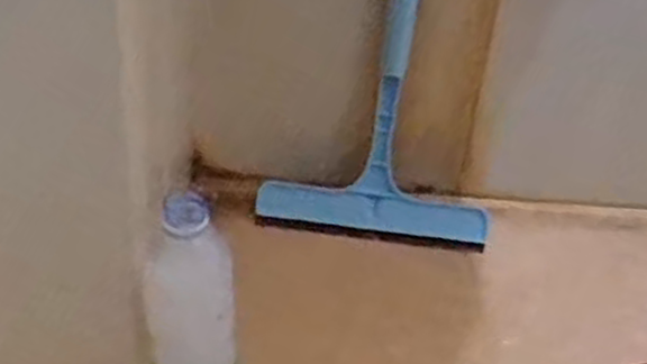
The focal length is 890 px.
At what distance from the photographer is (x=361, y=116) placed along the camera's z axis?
3.062 feet

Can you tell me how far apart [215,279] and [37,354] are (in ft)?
0.608

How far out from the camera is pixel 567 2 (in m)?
0.942

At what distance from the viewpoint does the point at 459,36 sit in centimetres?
97.6

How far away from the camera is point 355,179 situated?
97.6 cm

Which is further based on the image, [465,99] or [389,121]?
[465,99]

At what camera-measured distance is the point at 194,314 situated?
661 mm

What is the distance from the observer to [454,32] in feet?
3.181

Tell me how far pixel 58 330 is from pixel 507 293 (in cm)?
43.1

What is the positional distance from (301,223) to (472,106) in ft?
0.842

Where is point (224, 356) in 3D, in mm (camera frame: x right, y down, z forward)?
(-76, 133, 683)

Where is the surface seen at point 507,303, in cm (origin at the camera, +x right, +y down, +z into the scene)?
(18.1, 12.0, 87.8)

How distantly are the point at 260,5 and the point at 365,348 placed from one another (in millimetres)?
379

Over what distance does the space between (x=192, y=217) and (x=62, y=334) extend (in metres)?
0.180

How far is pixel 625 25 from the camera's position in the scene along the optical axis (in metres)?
0.962

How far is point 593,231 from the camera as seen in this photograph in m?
1.010

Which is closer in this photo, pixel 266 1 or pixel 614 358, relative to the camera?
pixel 614 358

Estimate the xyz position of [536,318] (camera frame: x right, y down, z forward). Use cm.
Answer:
(20.8, 13.4, 87.4)

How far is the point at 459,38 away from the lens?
97.7 cm

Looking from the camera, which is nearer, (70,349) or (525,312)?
(70,349)

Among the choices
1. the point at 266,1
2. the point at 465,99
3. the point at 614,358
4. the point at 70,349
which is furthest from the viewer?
the point at 465,99

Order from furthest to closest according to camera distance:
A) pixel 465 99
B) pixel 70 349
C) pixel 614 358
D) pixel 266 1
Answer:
pixel 465 99, pixel 266 1, pixel 614 358, pixel 70 349

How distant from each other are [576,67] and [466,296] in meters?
0.317
